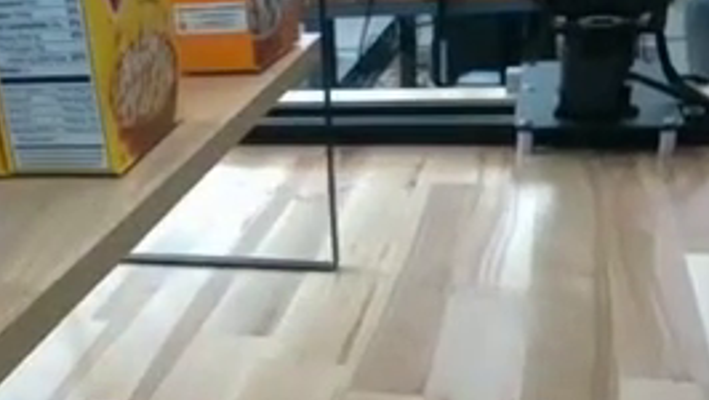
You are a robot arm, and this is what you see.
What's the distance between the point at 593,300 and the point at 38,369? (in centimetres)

31.2

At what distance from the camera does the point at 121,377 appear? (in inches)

17.4

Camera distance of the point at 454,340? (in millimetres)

466

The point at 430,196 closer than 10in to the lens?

no

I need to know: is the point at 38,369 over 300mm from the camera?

yes

